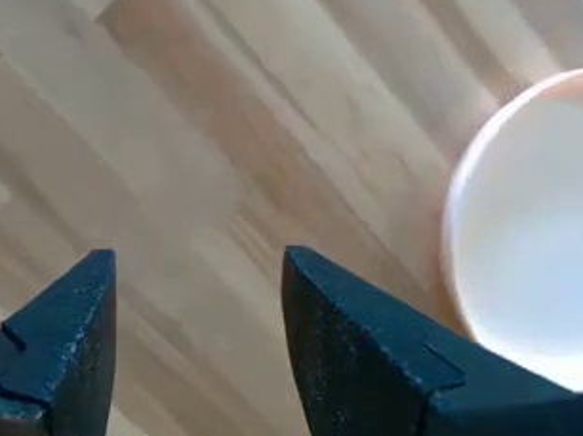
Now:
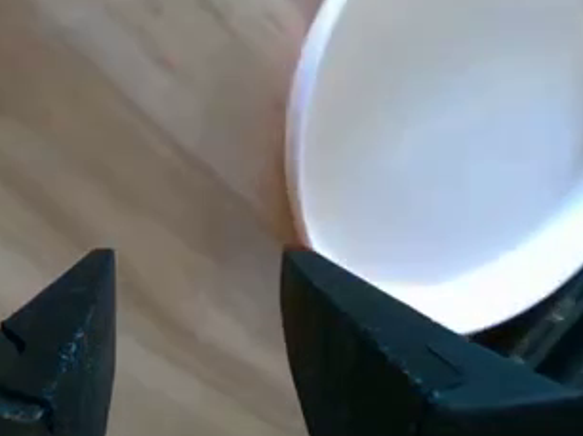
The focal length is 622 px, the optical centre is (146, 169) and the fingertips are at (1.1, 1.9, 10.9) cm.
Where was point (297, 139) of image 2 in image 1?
[452, 239]
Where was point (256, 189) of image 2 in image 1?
[422, 274]
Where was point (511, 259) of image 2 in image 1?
out of view
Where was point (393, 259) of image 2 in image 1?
[529, 332]
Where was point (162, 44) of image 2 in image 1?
[370, 179]
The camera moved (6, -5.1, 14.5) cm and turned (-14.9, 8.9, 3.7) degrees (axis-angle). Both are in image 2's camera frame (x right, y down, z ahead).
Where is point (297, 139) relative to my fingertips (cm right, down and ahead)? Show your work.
Match in image 1: (452, 239)
Lens distortion: small
Corrected for the turn = (452, 239) rotated by (14.9, -8.9, -3.7) degrees = (340, 61)
Disparity in y = 61 - 139 = -78 px
Pixels from centre = 61 - 169 = -108 px
Depth = (focal length * move down - pixels from centre * move ahead) / disparity = (622 * (-5.1) - (-108) * 14.5) / (-78) = (-3172.2 - (-1566)) / (-78) = -1606.2 / (-78) = 20.6 cm
Right of the camera = (x - centre x) * depth / focal length = (297 - 146) * 20.6 / 622 = 5.0 cm
Down from the camera = (y - centre y) * depth / focal length = (139 - 169) * 20.6 / 622 = -1.0 cm
From the fingertips = (right, down, depth) - fingertips = (5.0, -1.0, 20.6) - (1.1, 1.9, 10.9) = (3.9, -2.9, 9.7) cm
Between the fingers? no
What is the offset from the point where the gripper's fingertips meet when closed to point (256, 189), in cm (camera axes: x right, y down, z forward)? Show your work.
Match in image 1: (422, 274)
Lens distortion: small
Corrected for the turn = (422, 274) rotated by (14.9, -8.9, -3.7) degrees = (312, 96)
Disparity in y = 96 - 189 = -93 px
Pixels from centre = 96 - 169 = -73 px
Depth = (focal length * move down - pixels from centre * move ahead) / disparity = (622 * (-5.1) - (-73) * 14.5) / (-93) = (-3172.2 - (-1058.5)) / (-93) = -2113.7 / (-93) = 22.7 cm
Right of the camera = (x - centre x) * depth / focal length = (256 - 146) * 22.7 / 622 = 4.0 cm
Down from the camera = (y - centre y) * depth / focal length = (189 - 169) * 22.7 / 622 = 0.7 cm
From the fingertips = (right, down, depth) - fingertips = (4.0, 0.7, 22.7) - (1.1, 1.9, 10.9) = (2.9, -1.2, 11.8) cm
Between the fingers? no
